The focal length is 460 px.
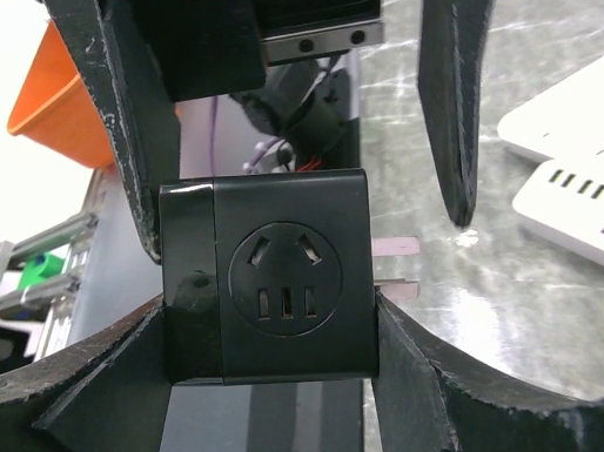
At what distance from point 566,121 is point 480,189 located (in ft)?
0.279

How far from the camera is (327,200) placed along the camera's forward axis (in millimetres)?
128

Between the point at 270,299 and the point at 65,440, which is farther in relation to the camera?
the point at 270,299

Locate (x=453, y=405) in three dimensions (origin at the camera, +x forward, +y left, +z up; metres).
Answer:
(0.069, -0.023, -0.027)

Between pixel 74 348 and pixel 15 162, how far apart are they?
54.74 inches

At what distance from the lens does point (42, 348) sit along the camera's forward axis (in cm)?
73.0

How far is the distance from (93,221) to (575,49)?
2.385 feet

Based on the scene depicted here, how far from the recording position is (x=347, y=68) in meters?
0.580

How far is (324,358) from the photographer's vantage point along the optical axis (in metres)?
0.124

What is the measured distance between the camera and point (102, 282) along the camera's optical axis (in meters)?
0.697

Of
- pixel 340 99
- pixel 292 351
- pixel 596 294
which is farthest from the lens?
pixel 340 99

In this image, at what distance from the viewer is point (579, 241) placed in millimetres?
319

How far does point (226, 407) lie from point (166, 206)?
1.236 ft

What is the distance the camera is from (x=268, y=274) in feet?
0.412

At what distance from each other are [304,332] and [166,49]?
113mm

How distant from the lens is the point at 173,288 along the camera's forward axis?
12.7cm

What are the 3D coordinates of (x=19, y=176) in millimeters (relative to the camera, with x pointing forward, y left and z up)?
(1173, 732, 128)

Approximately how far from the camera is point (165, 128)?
16.2cm

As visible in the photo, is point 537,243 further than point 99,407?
Yes

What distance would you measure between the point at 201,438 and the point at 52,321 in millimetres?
438

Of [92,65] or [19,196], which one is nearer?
[92,65]

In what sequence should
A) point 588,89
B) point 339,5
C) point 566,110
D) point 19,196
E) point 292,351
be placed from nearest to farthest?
point 292,351
point 339,5
point 566,110
point 588,89
point 19,196

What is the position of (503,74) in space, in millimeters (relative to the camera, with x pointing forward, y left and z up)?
(452, -193, 145)
